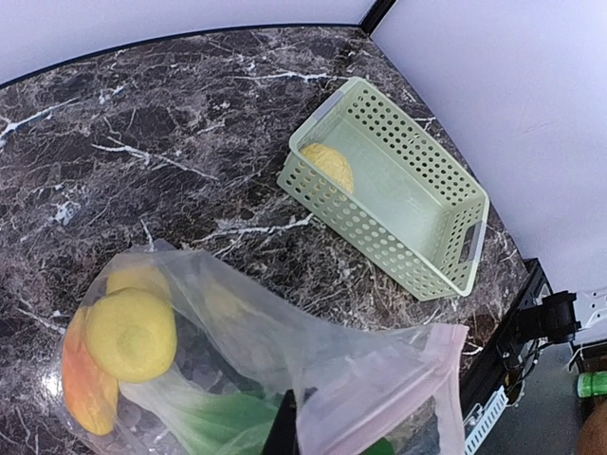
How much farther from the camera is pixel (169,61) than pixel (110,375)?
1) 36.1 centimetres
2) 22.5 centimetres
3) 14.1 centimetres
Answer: 2) 22.5 centimetres
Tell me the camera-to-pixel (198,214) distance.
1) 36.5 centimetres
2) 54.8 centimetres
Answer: 1) 36.5 centimetres
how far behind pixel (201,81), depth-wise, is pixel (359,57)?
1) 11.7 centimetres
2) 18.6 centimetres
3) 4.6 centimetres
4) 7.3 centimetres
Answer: 2) 18.6 centimetres
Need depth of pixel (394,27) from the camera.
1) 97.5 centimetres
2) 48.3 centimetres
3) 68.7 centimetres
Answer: 3) 68.7 centimetres
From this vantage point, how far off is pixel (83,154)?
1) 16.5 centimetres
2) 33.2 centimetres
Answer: 2) 33.2 centimetres
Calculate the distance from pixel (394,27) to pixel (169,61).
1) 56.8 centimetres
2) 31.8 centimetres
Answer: 1) 56.8 centimetres
